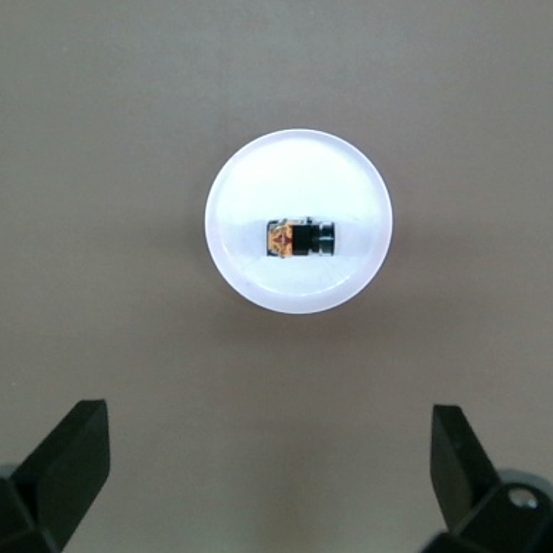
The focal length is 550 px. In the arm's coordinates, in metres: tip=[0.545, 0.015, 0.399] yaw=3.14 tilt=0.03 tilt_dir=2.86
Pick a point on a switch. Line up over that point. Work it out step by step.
Switch: pixel (298, 238)
Where the gripper would land: (284, 231)
Error right in the picture ≈ 0.014 m
Error up in the picture ≈ -0.007 m
Picture right, in the arm's axes = (cos(yaw), sin(yaw)) = (cos(3.14), sin(3.14)) = (-1.000, 0.002)
Picture up, in the arm's axes = (-sin(yaw), cos(yaw)) = (-0.002, -1.000)
Move = error right × picture right + error up × picture up = 0.014 × (-1.000, 0.002) + (-0.007) × (-0.002, -1.000) = (-0.014, 0.007) m
Target = tip + move = (0.545, 0.015) + (-0.014, 0.007) = (0.531, 0.022) m
Length of the move = √((-0.014)² + 0.007²) = 0.016 m
Already lined up (within 0.02 m)? 0.016 < 0.02, so yes
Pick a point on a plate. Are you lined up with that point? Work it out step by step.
Plate: pixel (301, 164)
Where the gripper would land: (284, 231)
Error right in the picture ≈ 0.018 m
Error up in the picture ≈ 0.063 m
Picture right, in the arm's axes = (cos(yaw), sin(yaw)) = (cos(3.14), sin(3.14)) = (-1.000, 0.002)
Picture up, in the arm's axes = (-sin(yaw), cos(yaw)) = (-0.002, -1.000)
Move = error right × picture right + error up × picture up = 0.018 × (-1.000, 0.002) + 0.063 × (-0.002, -1.000) = (-0.018, -0.063) m
Target = tip + move = (0.545, 0.015) + (-0.018, -0.063) = (0.527, -0.048) m
Length of the move = √((-0.018)² + (-0.063)²) = 0.066 m
Lined up (within 0.02 m)? 0.066 ≥ 0.02, so no
